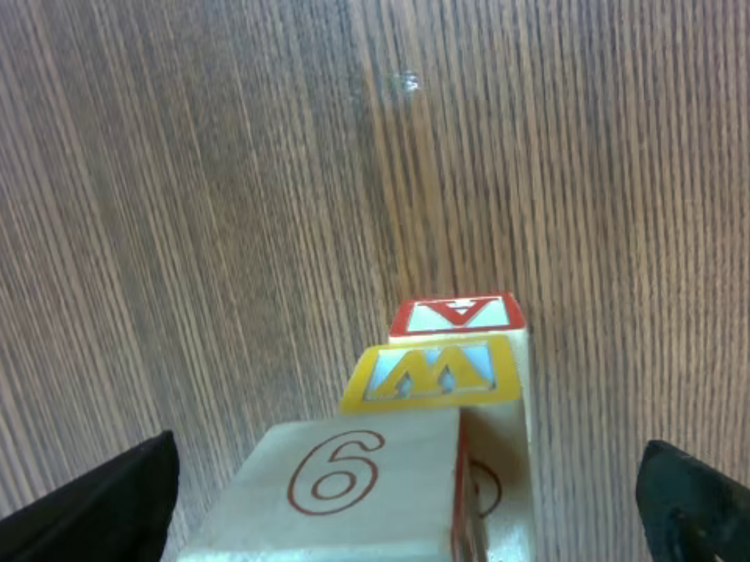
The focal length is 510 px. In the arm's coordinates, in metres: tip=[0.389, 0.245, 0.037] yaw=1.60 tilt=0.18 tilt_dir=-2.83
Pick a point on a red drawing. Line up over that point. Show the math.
Red drawing: at (335, 500)
Where the gripper would land: (417, 360)
Gap right in the image ≈ -0.008 m
Gap up in the image ≈ 0.012 m (measured parallel to the ground, though from here the point appears below the landing spot)
Image right, in the arm's axes = (cos(yaw), sin(yaw)) = (cos(1.60), sin(1.60)) = (-0.029, 1.000)
Image up, in the arm's axes = (-sin(yaw), cos(yaw)) = (-1.000, -0.029)
Move = gap right × image right + gap up × image up = -0.008 × (-0.029, 1.000) + 0.012 × (-1.000, -0.029) = (-0.012, -0.008) m
New position = tip + move = (0.389, 0.245) + (-0.012, -0.008) = (0.377, 0.237) m
Length of the move = √((-0.012)² + (-0.008)²) = 0.014 m
Lined up to begin with (within 0.02 m)? 0.014 < 0.02, so yes
